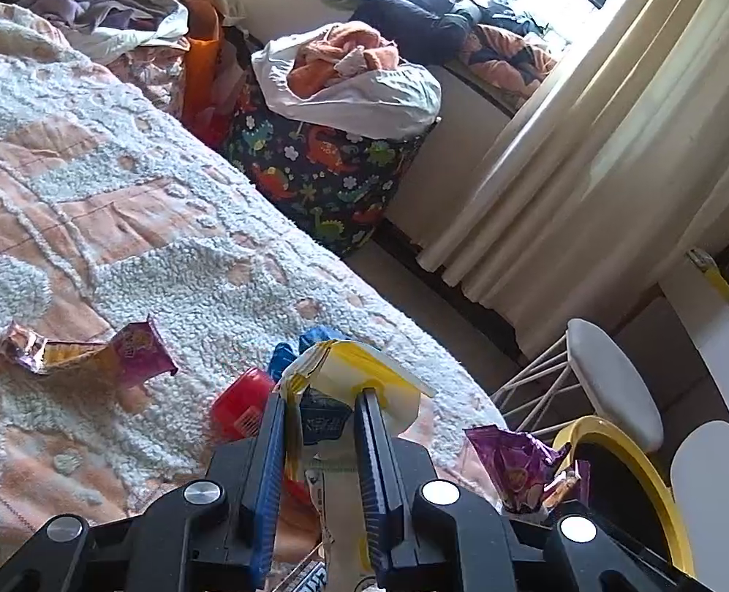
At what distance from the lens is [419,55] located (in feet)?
4.04

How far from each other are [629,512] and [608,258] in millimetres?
950

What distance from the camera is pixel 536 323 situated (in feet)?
4.60

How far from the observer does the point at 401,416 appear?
4.97 inches

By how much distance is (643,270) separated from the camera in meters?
1.20

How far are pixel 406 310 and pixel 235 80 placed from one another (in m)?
0.95

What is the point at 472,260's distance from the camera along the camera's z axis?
1.36 m

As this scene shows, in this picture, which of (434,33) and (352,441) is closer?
(352,441)

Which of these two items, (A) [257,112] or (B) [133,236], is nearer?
(B) [133,236]

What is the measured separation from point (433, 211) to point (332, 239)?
397 mm

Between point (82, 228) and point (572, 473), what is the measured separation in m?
0.29

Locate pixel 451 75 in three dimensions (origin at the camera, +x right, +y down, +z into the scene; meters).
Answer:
(0.286, -0.685, 1.274)

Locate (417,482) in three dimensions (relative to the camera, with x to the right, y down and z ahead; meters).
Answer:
(0.011, 0.037, 0.084)

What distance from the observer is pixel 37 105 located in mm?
279

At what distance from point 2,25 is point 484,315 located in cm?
150.3

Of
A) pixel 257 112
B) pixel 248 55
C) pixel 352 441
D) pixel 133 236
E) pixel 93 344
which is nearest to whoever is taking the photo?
pixel 352 441

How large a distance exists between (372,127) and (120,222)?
0.85m

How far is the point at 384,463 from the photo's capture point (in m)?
0.09

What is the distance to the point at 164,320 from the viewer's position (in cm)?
22.9

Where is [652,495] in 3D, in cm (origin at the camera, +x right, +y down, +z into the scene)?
(35.4, 23.3, 42.2)

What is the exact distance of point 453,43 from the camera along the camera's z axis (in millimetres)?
1213

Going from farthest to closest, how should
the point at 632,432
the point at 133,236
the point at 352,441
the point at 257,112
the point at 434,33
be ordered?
the point at 434,33, the point at 257,112, the point at 632,432, the point at 133,236, the point at 352,441

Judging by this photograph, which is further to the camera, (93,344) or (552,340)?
(552,340)
